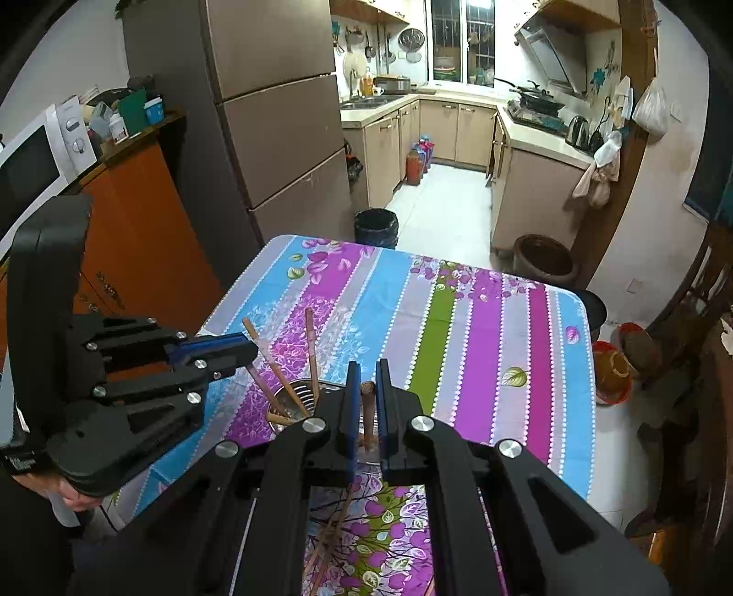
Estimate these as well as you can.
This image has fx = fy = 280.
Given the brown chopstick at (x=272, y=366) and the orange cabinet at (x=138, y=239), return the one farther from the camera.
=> the orange cabinet
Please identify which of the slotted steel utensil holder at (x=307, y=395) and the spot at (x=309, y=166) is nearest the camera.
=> the slotted steel utensil holder at (x=307, y=395)
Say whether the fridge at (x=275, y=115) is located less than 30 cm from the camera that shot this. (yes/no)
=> no
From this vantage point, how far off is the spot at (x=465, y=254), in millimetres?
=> 1740 mm
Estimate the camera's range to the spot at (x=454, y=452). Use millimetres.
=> 70 mm
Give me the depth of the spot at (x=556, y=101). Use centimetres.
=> 120.9 cm
